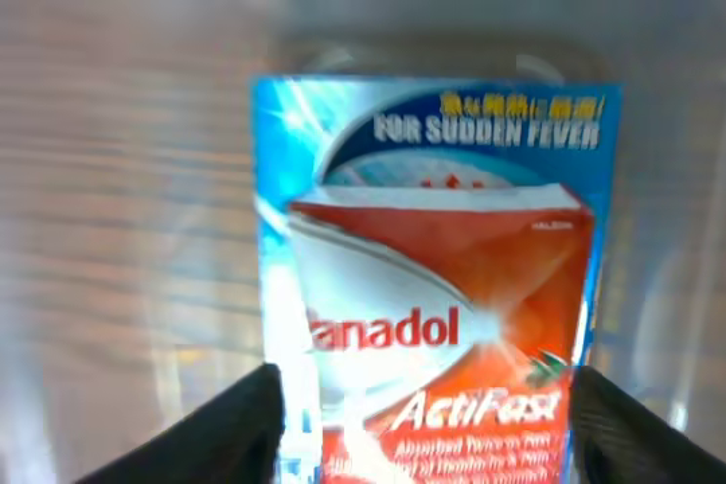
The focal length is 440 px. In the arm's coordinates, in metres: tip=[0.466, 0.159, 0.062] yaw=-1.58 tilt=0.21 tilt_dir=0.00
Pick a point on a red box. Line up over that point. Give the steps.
Red box: pixel (444, 309)
Going straight down, the gripper lands at: (425, 366)
Gap right in the picture ≈ 0.005 m
Gap up in the picture ≈ 0.015 m
Picture right, in the arm's axes = (cos(yaw), sin(yaw)) = (cos(-1.58), sin(-1.58)) = (-0.009, -1.000)
Picture up, in the arm's axes = (-sin(yaw), cos(yaw)) = (1.000, -0.009)
Move = gap right * picture right + gap up * picture up = 0.005 * (-0.009, -1.000) + 0.015 * (1.000, -0.009) = (0.015, -0.005) m
Target = tip + move = (0.466, 0.159) + (0.015, -0.005) = (0.481, 0.154) m
Distance to move = sqrt(0.015^2 + (-0.005)^2) = 0.016 m
Lined up before the move (within 0.02 m)? 0.016 < 0.02, so yes
